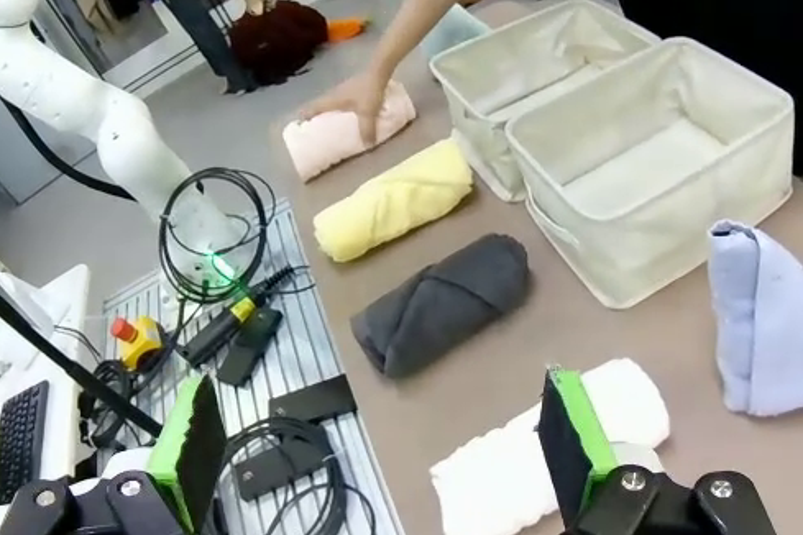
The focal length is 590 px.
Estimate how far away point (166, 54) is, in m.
4.28
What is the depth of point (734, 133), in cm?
63.6
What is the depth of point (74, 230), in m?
3.35
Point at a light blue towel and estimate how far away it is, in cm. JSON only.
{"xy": [797, 348], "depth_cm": 39.9}
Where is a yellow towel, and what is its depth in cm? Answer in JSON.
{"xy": [431, 181], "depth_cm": 77.5}
